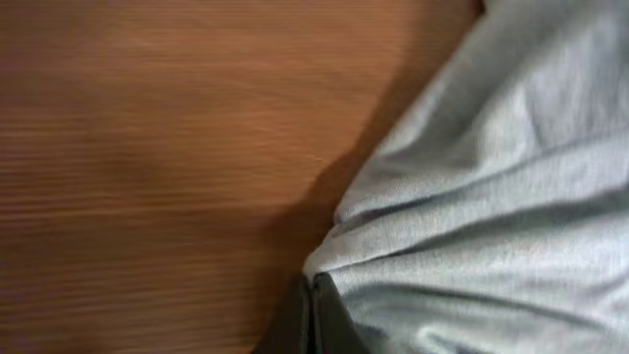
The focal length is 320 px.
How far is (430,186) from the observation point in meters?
0.11

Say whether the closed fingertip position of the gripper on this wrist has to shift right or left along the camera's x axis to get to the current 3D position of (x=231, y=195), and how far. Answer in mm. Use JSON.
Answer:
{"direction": "left", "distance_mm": 29}

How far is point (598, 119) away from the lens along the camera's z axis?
12.5cm

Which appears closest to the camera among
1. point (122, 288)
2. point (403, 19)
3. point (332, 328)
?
point (332, 328)

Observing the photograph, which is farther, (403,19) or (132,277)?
(403,19)

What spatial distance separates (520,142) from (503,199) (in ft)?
0.07

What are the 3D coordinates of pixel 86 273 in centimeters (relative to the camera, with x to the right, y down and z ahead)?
(-7.6, 3.2, 10.5)

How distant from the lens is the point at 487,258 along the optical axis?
0.11m

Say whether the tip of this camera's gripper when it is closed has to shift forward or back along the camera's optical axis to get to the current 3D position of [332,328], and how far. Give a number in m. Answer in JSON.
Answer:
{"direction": "back", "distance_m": 0.032}

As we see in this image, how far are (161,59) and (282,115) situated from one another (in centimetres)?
5.0

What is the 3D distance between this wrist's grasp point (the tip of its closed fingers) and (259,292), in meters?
0.02

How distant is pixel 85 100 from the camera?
0.375 feet

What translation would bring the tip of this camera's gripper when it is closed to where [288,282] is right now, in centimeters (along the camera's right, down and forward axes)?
(-0.9, 0.2, 1.4)

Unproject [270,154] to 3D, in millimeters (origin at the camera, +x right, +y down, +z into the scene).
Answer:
(-17, -8, 116)

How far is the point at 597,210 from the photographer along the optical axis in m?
0.12

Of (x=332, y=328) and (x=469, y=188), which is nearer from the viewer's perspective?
(x=332, y=328)

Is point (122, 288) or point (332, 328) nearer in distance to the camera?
point (332, 328)

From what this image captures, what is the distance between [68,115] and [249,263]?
0.08 meters

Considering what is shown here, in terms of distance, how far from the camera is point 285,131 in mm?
118

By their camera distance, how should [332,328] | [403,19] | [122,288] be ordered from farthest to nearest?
[403,19]
[122,288]
[332,328]

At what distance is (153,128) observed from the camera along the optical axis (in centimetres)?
11.5

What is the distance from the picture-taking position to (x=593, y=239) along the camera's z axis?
0.11 metres

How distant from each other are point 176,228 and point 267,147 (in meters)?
0.04

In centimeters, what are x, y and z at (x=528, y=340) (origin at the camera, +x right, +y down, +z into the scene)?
(7.5, 5.7, 11.1)

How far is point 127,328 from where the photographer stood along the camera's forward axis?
0.10 m

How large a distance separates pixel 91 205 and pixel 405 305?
4.42 inches

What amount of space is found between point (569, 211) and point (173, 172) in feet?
0.48
